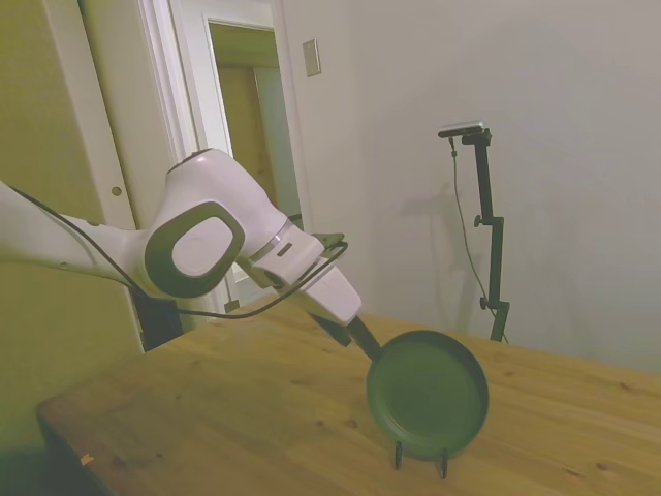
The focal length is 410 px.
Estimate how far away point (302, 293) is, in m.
0.529
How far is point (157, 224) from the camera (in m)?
0.432
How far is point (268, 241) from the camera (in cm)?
49.6
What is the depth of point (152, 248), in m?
0.416
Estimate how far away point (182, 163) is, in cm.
46.0
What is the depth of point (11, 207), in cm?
38.7
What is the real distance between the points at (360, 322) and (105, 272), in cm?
31.9
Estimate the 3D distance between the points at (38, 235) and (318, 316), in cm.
36.3
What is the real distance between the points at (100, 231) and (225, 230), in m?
0.165
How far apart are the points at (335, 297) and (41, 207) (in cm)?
33.4
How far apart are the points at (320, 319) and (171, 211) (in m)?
0.279
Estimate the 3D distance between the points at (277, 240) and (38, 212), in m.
0.255
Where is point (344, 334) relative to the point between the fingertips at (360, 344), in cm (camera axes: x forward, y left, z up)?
3.3, 2.3, 0.8
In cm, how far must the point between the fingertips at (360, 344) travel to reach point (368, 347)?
5.4
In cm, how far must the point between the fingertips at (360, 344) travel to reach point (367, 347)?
5.5
